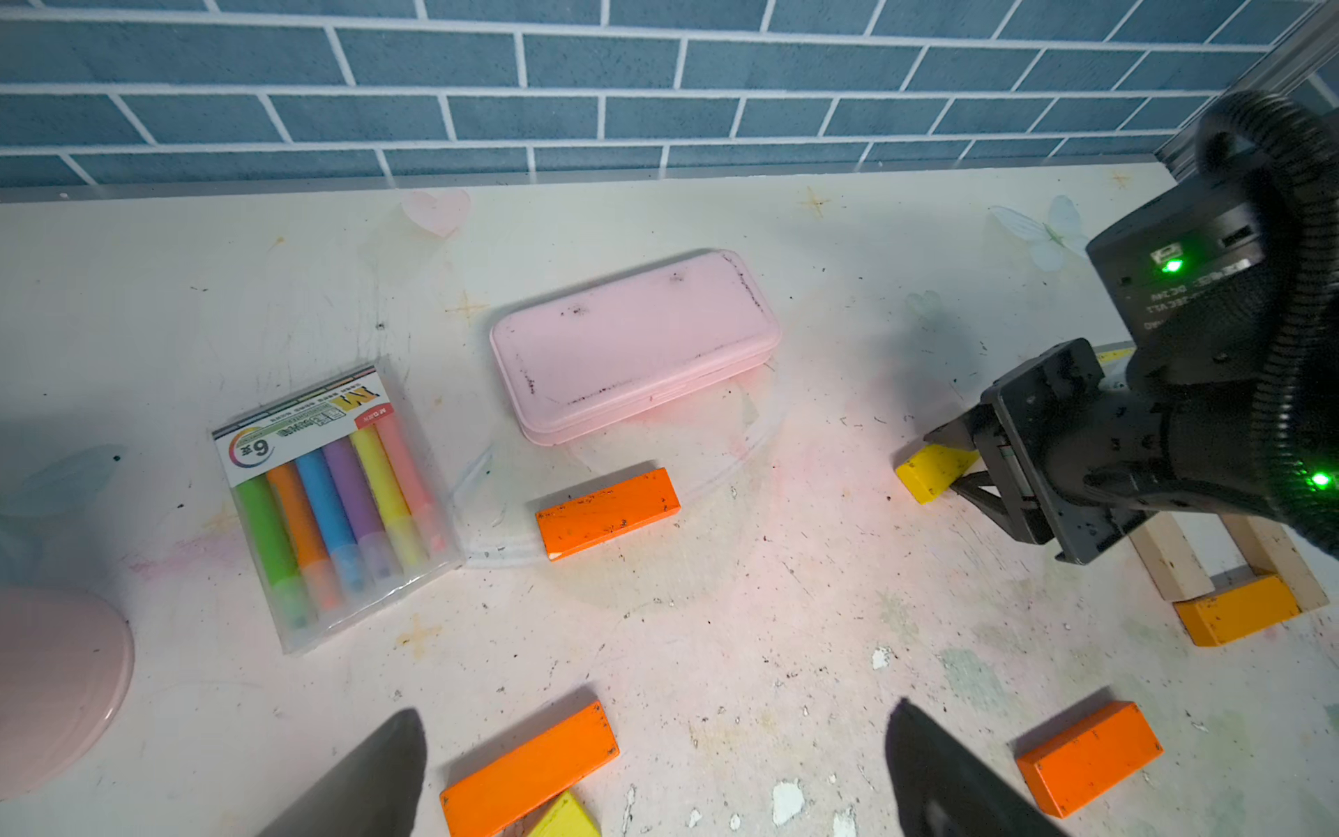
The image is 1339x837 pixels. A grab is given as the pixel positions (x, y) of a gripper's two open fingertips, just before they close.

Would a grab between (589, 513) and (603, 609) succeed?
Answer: No

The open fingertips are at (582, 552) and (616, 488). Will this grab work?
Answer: No

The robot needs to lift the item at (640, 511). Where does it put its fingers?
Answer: [[597, 478], [623, 554]]

